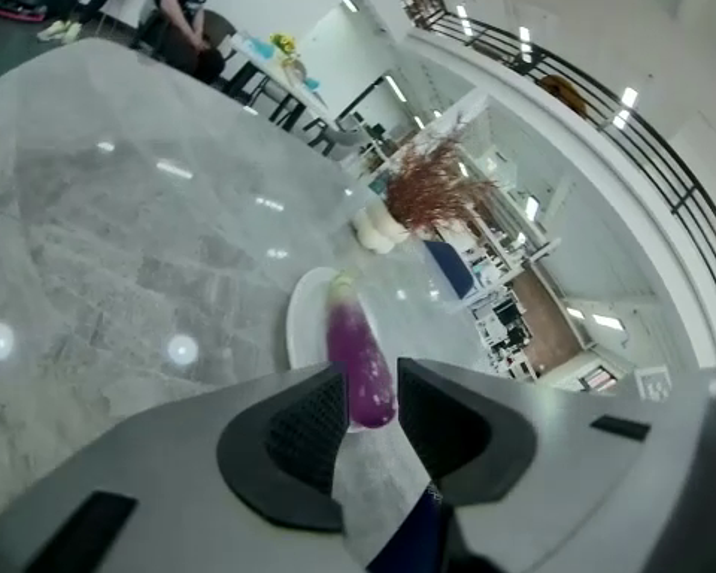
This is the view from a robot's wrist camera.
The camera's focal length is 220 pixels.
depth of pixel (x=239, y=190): 24 cm
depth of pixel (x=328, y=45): 303 cm
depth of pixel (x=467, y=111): 216 cm
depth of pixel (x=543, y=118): 164 cm
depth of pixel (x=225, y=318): 16 cm
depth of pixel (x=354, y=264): 36 cm
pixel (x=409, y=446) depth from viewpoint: 23 cm
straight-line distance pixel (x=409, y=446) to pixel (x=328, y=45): 579 cm
